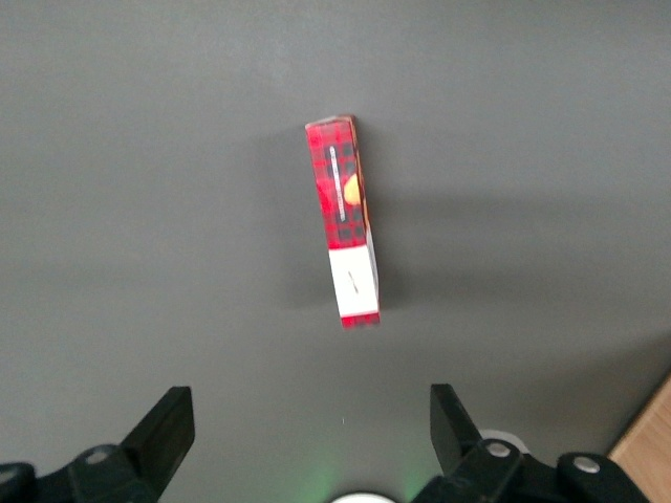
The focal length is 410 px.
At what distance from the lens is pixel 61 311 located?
0.57m

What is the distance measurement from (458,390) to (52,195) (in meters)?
0.60

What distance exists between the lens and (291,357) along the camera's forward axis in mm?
578

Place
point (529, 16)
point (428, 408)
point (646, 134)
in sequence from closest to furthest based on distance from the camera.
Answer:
point (529, 16) → point (646, 134) → point (428, 408)

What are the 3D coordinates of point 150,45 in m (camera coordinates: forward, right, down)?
(0.441, -0.205, -0.231)

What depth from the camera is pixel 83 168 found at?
1.624ft

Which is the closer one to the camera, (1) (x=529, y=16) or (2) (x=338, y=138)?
(2) (x=338, y=138)

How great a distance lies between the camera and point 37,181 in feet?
1.66

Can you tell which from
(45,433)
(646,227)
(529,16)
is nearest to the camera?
(529,16)

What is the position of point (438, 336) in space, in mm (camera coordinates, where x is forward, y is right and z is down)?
(551, 136, 108)

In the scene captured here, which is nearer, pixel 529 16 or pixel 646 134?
pixel 529 16

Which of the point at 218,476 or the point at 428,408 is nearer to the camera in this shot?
the point at 428,408

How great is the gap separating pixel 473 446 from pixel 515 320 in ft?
1.55

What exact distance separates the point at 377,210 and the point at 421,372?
0.803 ft

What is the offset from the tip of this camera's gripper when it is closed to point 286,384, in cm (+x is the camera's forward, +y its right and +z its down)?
(43.1, -6.4, 13.4)

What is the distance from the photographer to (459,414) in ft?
0.40

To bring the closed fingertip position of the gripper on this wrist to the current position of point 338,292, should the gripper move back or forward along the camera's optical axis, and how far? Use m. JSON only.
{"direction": "forward", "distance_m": 0.261}

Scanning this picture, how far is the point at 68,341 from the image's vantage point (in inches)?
23.22

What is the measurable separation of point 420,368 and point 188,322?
1.089 feet

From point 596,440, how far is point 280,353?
0.48m

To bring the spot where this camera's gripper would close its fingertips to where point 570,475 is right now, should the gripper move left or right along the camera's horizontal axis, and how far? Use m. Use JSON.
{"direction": "right", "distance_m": 0.064}

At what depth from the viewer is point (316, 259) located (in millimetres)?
521

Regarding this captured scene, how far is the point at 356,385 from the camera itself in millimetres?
588

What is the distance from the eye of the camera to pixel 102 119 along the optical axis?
473 mm

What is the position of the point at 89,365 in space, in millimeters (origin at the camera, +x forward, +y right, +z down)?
(603, -372, 162)

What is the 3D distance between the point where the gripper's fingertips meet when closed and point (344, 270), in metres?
0.26

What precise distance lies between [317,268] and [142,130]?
0.27m
